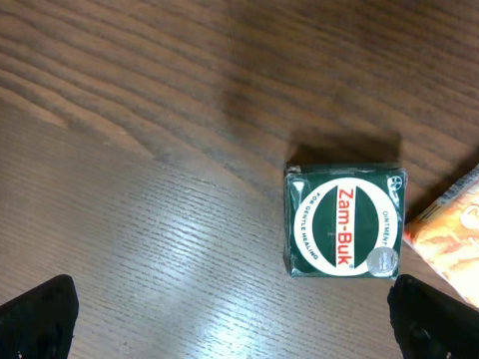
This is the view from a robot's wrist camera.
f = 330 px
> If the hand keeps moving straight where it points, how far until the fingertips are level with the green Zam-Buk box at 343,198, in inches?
3.1
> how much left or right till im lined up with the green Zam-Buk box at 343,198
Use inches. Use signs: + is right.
2.4
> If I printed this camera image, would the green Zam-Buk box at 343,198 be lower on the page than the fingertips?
no
